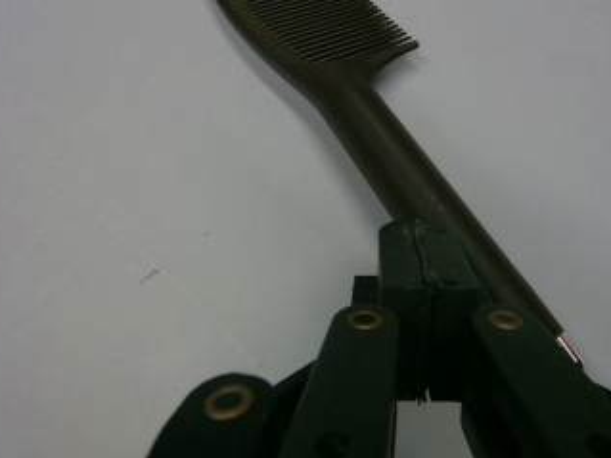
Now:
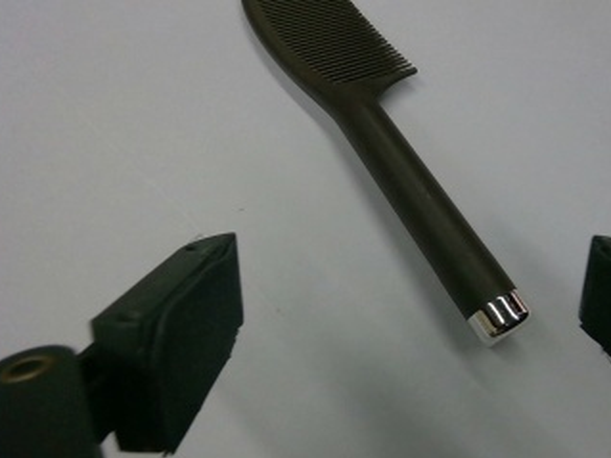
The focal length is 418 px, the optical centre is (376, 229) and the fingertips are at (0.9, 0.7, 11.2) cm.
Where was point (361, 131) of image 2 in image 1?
[349, 121]
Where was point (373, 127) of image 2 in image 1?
[365, 115]
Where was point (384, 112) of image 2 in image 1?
[378, 97]
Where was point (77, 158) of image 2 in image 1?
out of view
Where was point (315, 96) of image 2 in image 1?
[292, 81]
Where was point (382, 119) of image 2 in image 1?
[375, 106]
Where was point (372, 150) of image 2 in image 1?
[368, 146]
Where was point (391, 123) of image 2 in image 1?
[387, 110]
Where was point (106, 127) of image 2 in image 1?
[30, 139]
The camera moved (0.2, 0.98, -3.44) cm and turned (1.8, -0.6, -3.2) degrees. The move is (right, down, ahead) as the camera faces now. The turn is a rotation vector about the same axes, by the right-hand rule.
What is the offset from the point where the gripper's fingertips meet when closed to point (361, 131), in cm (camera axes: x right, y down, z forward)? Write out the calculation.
Match in image 1: (349, 121)
Lens distortion: small
Corrected for the turn = (349, 121) rotated by (-1.8, 0.6, 3.2) degrees = (359, 134)
Parallax in y = 134 − 131 = 3 px, too small to triangulate
Estimated depth ≈ 16.1 cm
Right of the camera = (x − centre x) × depth / focal length = (361 − 376) × 16.1 / 418 = -0.6 cm
Down from the camera = (y − centre y) × depth / focal length = (131 − 229) × 16.1 / 418 = -3.8 cm
From the fingertips = (right, down, depth) − fingertips = (-0.6, -3.8, 16.1) − (0.9, 0.7, 11.2) = (-1.5, -4.5, 4.9) cm
Is that point where the fingertips would close? no
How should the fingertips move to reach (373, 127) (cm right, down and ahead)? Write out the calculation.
Match in image 1: (365, 115)
Lens distortion: small
Corrected for the turn = (365, 115) rotated by (-1.8, 0.6, 3.2) degrees = (375, 129)
Parallax in x = 375 − 373 = 2 px, too small to triangulate
Estimated depth ≈ 16.1 cm
Right of the camera = (x − centre x) × depth / focal length = (373 − 376) × 16.1 / 418 = -0.1 cm
Down from the camera = (y − centre y) × depth / focal length = (127 − 229) × 16.1 / 418 = -3.9 cm
From the fingertips = (right, down, depth) − fingertips = (-0.1, -3.9, 16.1) − (0.9, 0.7, 11.2) = (-1.0, -4.6, 4.9) cm
Is that point where the fingertips would close? no
